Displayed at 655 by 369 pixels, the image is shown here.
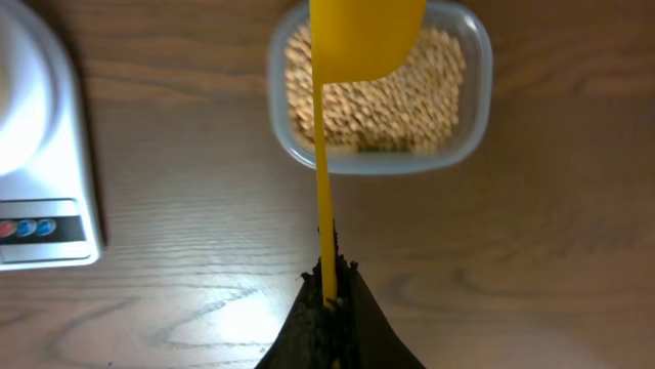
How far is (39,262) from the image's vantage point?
274 mm

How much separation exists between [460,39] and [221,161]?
21.8 cm

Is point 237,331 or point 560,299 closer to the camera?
point 237,331

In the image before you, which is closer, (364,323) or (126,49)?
(364,323)

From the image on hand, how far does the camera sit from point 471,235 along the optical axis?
13.85 inches

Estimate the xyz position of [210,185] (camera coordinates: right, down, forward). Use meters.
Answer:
(-0.103, 0.002, 0.299)

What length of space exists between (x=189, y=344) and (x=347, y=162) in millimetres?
244

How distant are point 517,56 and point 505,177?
0.393ft

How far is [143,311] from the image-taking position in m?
0.312

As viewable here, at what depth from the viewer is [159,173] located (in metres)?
0.290

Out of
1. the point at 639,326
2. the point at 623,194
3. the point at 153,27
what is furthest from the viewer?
the point at 639,326

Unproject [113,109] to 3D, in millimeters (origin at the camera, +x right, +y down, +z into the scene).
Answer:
(-176, -61, 274)

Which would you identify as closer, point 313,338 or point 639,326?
point 313,338

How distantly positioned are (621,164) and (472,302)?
0.740ft

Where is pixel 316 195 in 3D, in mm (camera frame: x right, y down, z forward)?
(-7, 12, 315)

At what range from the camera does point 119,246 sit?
29.7cm

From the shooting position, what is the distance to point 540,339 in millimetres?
396

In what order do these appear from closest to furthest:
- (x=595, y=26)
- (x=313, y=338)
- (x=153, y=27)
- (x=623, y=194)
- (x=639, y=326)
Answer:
1. (x=313, y=338)
2. (x=153, y=27)
3. (x=595, y=26)
4. (x=623, y=194)
5. (x=639, y=326)

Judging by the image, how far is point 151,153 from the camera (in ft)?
0.938

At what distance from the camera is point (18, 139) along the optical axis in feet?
0.775

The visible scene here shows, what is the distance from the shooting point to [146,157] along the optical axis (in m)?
0.286

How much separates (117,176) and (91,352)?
17.3 centimetres
